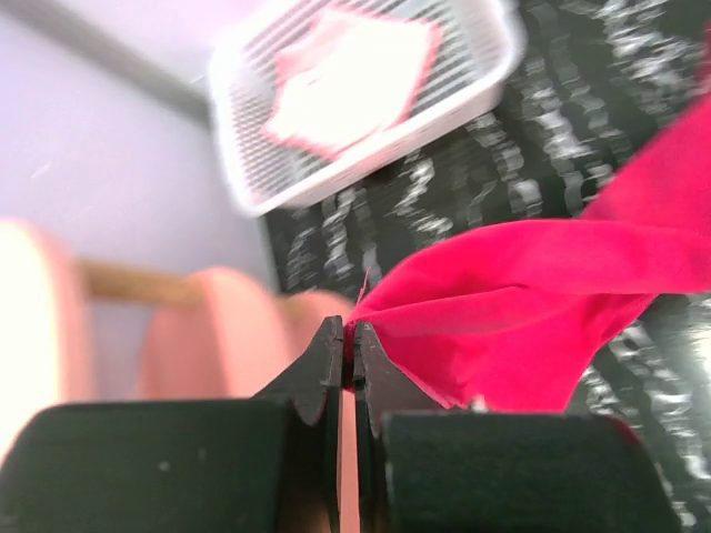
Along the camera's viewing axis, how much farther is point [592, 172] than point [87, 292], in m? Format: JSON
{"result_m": 0.135}

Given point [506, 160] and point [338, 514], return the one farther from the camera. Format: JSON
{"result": "point [506, 160]"}

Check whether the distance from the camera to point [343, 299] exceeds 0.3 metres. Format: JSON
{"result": true}

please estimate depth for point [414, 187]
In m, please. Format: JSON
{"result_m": 0.524}

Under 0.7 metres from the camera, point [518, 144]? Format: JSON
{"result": true}

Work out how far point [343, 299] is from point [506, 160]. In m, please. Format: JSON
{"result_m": 0.250}

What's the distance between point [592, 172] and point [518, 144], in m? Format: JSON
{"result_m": 0.082}

